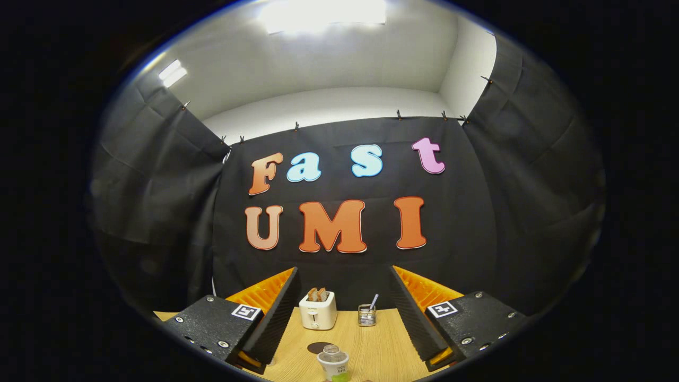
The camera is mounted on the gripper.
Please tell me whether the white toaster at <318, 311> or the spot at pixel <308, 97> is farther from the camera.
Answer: The spot at pixel <308, 97>.
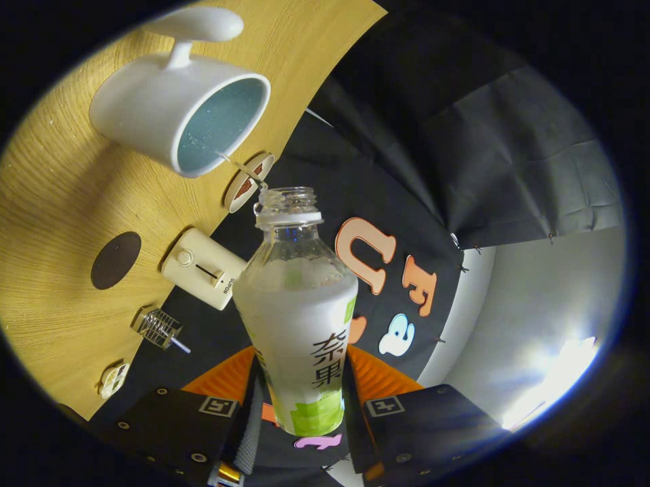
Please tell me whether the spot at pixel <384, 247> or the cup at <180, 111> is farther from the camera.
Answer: The spot at pixel <384, 247>.
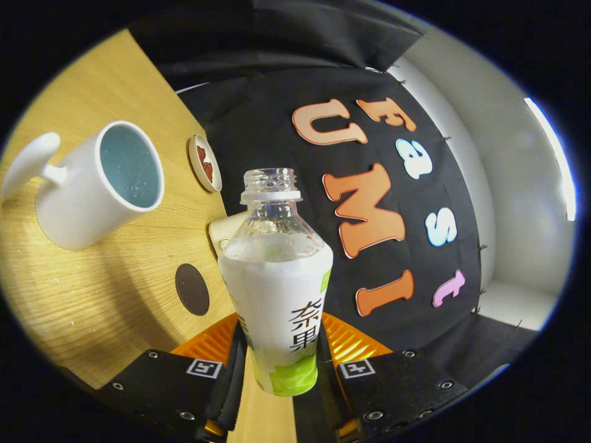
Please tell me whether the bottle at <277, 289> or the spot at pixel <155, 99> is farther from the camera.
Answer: The spot at pixel <155, 99>.
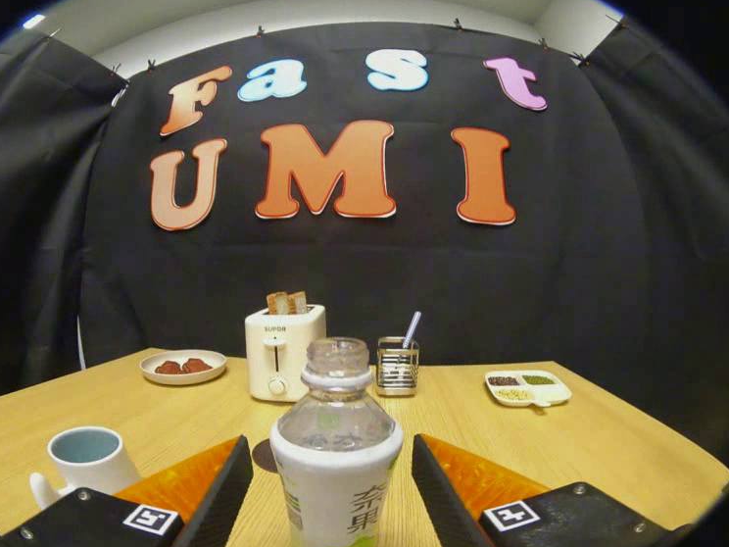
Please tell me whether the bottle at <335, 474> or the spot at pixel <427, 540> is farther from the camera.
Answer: The spot at pixel <427, 540>.
